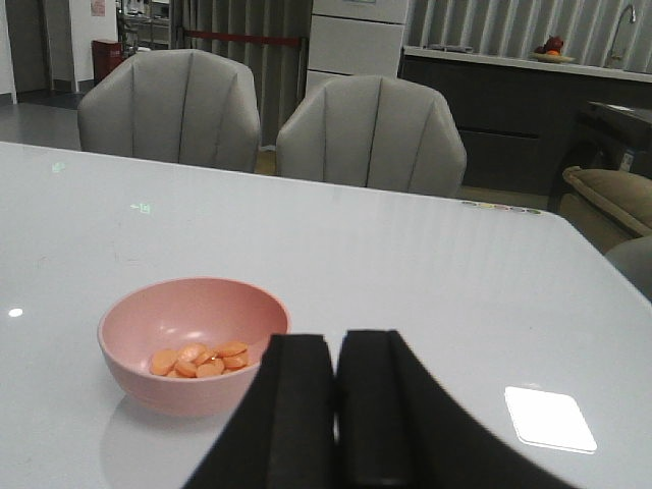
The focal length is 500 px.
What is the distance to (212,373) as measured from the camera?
380 mm

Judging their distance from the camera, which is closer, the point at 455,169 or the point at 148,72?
the point at 455,169

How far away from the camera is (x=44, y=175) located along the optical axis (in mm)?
798

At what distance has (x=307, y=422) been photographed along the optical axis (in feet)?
0.274

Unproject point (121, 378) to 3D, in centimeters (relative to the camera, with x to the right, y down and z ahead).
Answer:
(-12.8, 9.3, 32.2)

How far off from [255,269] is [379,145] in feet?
2.697

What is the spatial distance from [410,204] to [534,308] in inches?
13.25

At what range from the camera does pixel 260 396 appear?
9.0 cm

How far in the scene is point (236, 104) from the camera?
131.0 cm

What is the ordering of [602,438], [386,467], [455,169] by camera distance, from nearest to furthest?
[386,467], [602,438], [455,169]

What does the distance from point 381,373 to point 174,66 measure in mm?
1425

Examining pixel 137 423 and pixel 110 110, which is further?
pixel 110 110

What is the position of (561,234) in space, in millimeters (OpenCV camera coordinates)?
(378, 3, 800)

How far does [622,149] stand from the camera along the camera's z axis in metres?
1.678

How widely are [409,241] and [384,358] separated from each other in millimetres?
611

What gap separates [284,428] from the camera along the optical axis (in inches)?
3.21

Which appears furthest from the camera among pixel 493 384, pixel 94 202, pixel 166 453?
pixel 94 202

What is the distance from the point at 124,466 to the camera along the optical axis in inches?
12.36

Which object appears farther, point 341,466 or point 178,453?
point 178,453

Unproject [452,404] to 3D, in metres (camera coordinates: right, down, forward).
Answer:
(0.022, 0.029, 0.085)

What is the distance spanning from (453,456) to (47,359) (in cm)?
40.9

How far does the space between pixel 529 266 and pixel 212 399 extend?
1.627ft

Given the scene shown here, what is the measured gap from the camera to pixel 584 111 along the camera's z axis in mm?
2026
